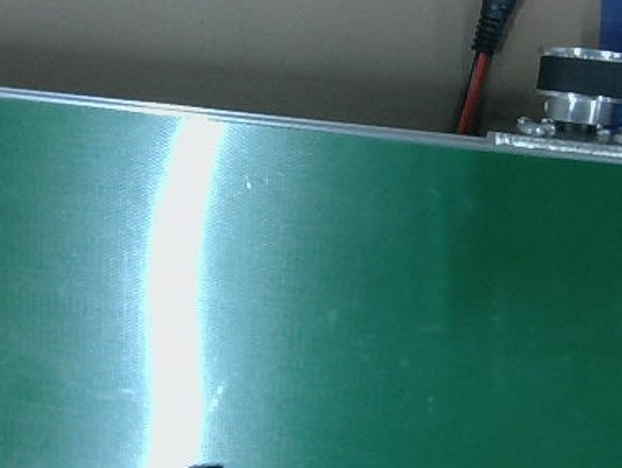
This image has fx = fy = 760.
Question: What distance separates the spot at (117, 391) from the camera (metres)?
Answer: Estimated at 0.238 m.

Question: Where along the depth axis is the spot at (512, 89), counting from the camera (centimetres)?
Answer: About 25.7 cm.

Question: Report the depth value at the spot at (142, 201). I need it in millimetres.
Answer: Its depth is about 224 mm.

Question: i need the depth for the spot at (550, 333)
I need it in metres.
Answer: It's 0.202 m away.

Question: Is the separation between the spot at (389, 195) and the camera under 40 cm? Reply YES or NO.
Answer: YES

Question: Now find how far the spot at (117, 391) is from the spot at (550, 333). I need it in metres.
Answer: About 0.128 m, straight-line.

